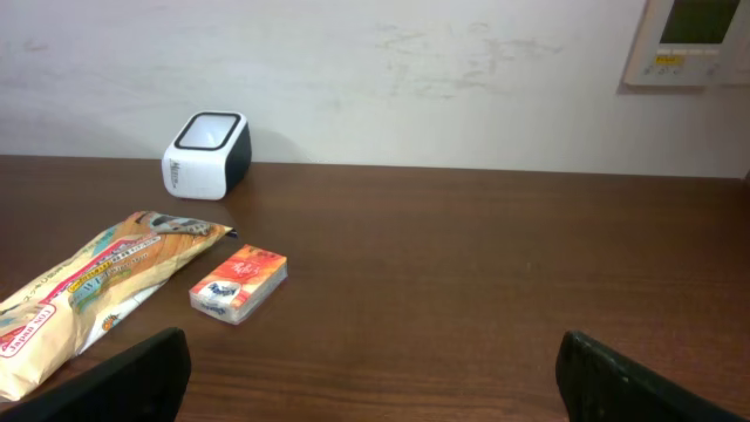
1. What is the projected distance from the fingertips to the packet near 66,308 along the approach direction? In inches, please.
6.0in
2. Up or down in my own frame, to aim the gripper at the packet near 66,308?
down
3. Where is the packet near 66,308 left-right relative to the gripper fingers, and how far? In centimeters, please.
22.9cm left
